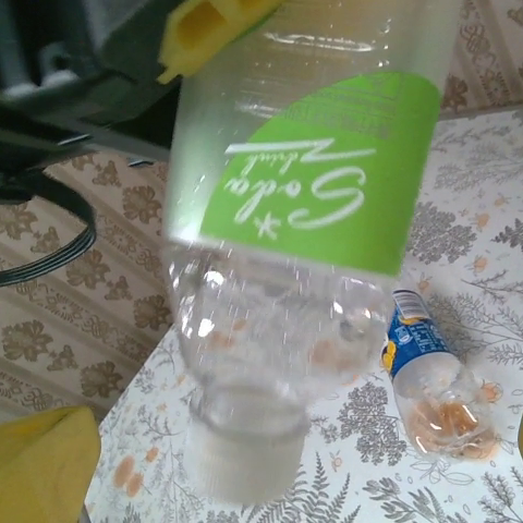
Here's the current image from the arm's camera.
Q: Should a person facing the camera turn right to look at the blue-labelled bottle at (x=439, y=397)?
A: no
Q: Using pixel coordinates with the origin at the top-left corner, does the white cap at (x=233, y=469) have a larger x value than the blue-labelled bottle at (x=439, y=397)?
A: no
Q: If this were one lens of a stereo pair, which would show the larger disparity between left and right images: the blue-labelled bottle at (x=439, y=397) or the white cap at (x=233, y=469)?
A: the white cap
